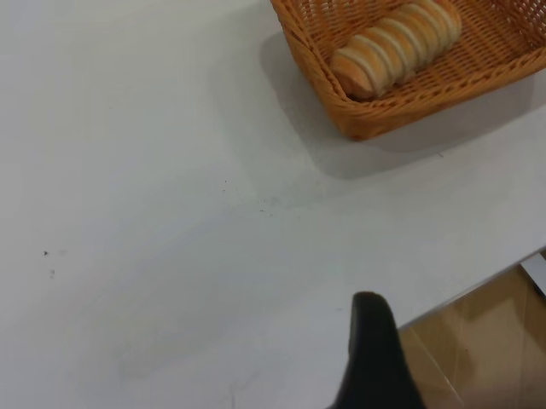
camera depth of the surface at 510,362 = 126.7 centimeters
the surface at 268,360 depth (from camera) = 41.6 centimeters
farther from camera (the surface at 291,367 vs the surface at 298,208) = the surface at 298,208
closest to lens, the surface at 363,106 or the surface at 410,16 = the surface at 363,106
